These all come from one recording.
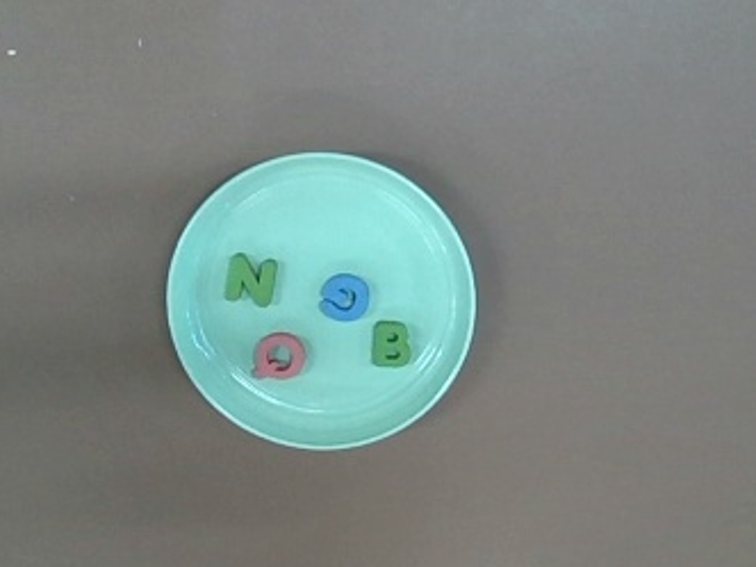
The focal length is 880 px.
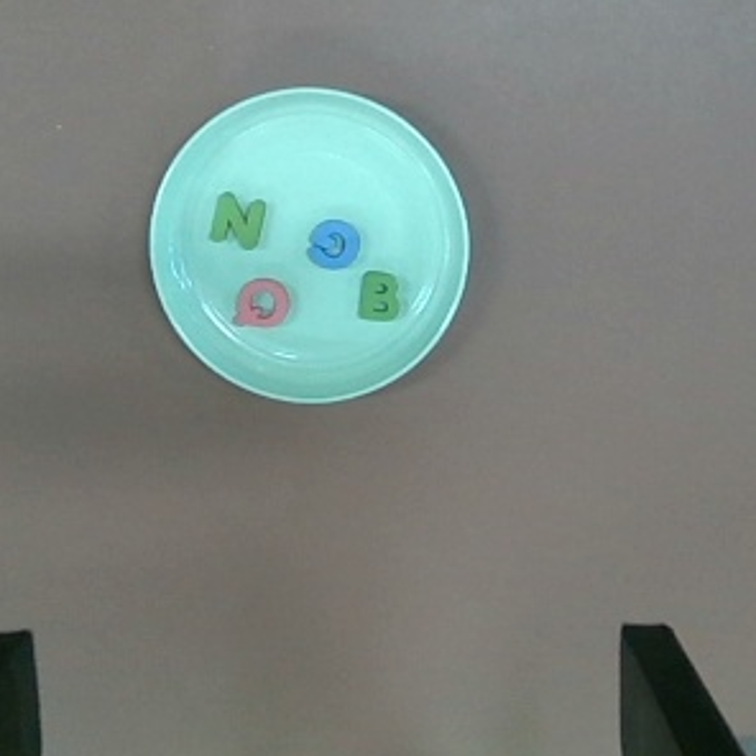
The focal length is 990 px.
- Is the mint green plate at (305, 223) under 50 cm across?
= yes
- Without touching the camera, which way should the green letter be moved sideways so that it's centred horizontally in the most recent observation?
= right
